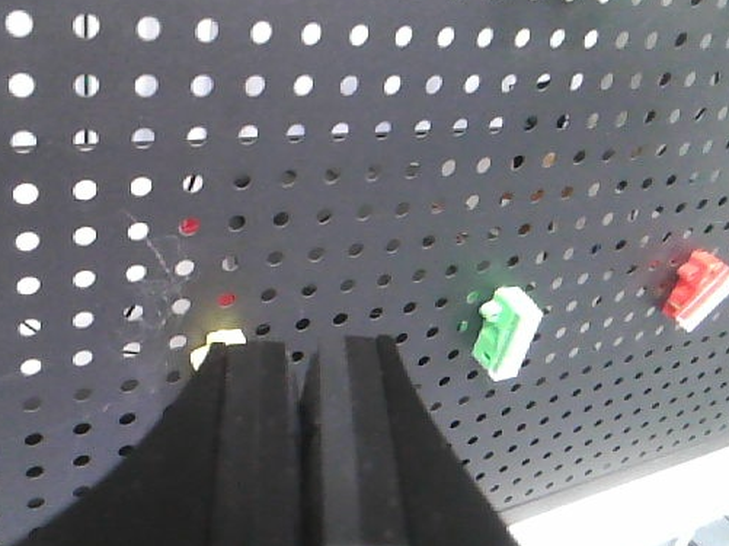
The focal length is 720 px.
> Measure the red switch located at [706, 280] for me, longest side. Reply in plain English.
Tip to tip, the red switch located at [706, 280] measures about 3.6 cm.
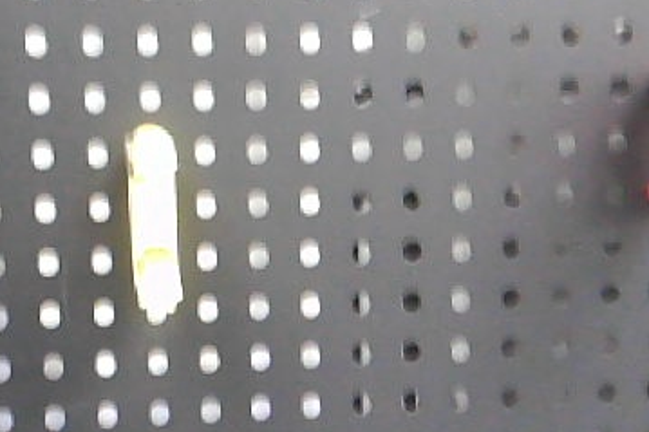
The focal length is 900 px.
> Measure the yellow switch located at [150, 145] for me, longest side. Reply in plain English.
Tip to tip, the yellow switch located at [150, 145] measures about 6.0 cm.
